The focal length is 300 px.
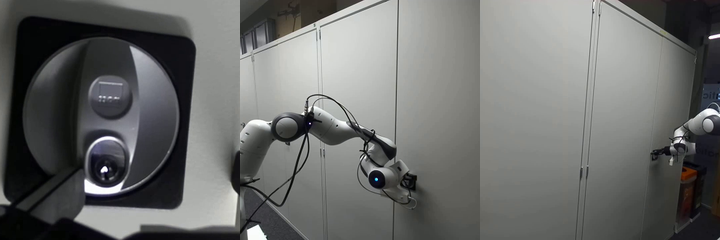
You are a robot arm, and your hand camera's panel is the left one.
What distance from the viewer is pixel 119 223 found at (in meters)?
0.150

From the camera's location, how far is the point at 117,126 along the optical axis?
0.439 feet

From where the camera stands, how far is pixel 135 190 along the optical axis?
148 mm

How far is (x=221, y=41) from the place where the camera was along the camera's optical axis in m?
0.163

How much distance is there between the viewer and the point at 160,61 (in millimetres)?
151

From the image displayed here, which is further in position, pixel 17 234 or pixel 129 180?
pixel 129 180

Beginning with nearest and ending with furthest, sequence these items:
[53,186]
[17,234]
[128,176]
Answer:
[17,234], [53,186], [128,176]

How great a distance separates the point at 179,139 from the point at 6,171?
0.085m

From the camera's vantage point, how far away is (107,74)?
5.31 inches

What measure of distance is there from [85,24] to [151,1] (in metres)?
0.036

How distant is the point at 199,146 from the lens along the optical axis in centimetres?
16.1

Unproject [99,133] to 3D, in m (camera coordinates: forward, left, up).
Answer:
(0.131, 0.009, -0.006)

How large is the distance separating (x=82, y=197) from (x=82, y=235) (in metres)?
0.052

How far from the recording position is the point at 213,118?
162 mm

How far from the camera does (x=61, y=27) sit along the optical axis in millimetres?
140

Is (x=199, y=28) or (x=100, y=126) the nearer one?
(x=100, y=126)

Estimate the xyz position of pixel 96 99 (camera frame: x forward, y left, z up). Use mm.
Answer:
(132, 11, 9)

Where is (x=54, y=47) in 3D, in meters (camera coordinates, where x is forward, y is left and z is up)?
(0.139, 0.031, 0.034)

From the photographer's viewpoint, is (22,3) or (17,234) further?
(22,3)

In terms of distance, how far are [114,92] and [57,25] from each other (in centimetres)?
4.2

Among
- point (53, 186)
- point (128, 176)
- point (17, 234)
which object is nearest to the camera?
point (17, 234)

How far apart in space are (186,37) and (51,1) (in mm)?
68
